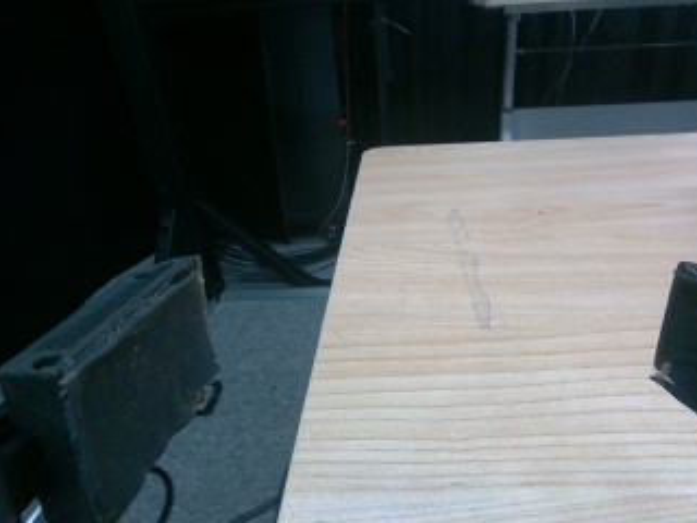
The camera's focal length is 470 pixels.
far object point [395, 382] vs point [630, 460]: point [395, 382]
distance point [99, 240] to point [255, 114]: 52 centimeters
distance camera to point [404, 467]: 17 centimeters
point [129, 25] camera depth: 97 centimeters
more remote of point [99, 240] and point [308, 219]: point [308, 219]
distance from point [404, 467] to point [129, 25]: 106 centimeters
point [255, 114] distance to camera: 133 centimeters
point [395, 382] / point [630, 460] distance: 10 centimeters
